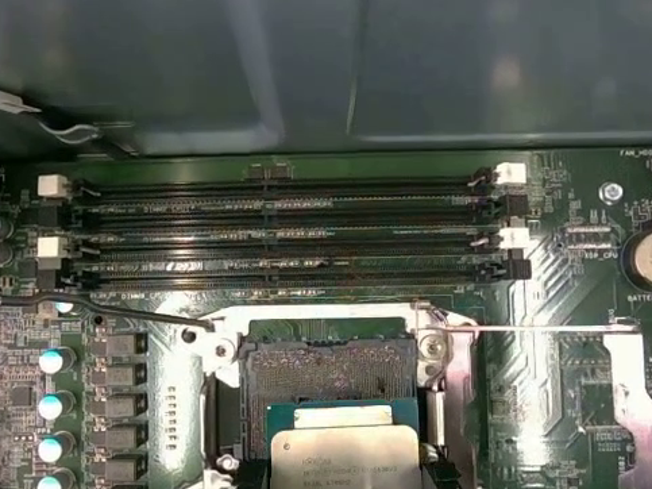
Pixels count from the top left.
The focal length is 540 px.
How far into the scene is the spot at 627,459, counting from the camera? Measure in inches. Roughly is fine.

Close to 7 in.

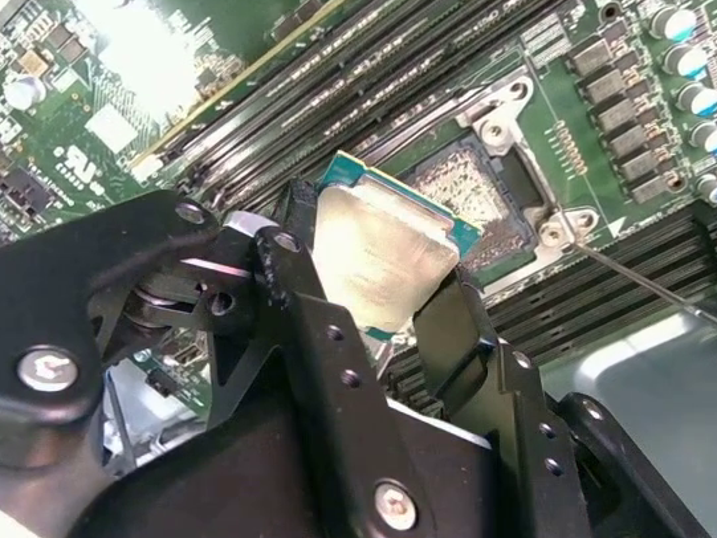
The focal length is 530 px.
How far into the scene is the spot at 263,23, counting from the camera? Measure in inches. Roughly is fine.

Close to 6 in.

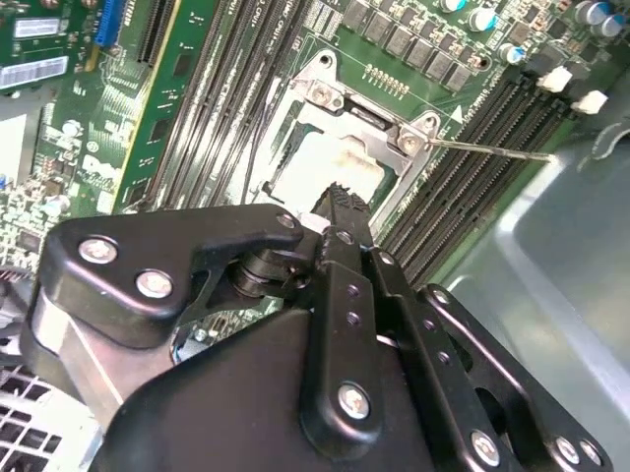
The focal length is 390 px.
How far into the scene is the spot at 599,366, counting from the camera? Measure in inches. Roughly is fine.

Close to 5 in.

